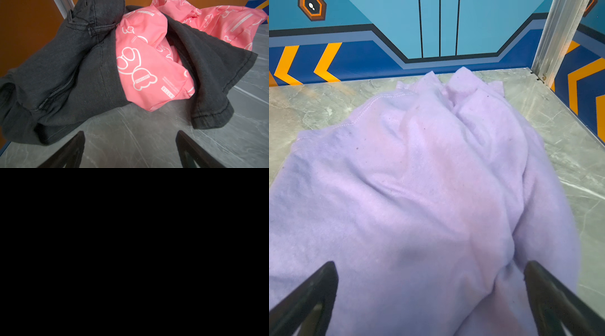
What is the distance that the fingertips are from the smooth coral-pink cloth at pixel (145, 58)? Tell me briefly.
3.6 in from the fingertips.
